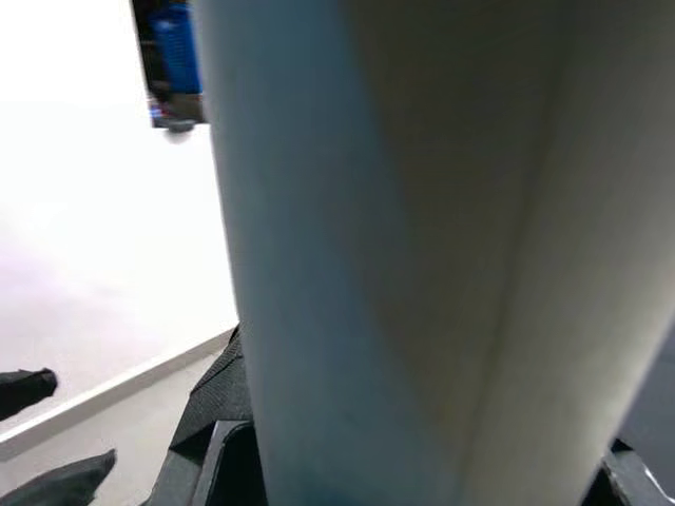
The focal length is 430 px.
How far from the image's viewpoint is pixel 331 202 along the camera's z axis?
45 millimetres

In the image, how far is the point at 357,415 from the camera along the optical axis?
5.6cm

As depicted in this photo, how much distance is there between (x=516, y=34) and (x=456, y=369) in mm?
36

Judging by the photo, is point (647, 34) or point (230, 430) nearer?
point (647, 34)

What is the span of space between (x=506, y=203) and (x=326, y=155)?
0.019 meters

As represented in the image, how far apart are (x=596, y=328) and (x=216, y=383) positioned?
0.191 feet

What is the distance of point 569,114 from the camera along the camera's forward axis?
41 mm

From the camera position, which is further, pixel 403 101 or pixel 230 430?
pixel 230 430

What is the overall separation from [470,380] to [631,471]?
3.4 cm

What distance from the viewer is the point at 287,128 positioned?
44 mm

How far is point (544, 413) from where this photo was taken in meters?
0.056

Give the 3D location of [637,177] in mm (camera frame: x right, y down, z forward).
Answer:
(31, -7, 43)

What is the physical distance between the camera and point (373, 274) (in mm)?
47

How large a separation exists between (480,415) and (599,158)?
3.4 cm

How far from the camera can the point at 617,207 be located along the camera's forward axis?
1.74 inches

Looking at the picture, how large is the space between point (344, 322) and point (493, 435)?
0.087ft

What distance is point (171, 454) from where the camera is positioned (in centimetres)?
6.3

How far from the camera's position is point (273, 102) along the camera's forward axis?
43mm

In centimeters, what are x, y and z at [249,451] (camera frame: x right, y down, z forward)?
(-1.4, 3.3, 6.7)

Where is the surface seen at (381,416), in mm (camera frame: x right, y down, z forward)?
(6, 22, 55)
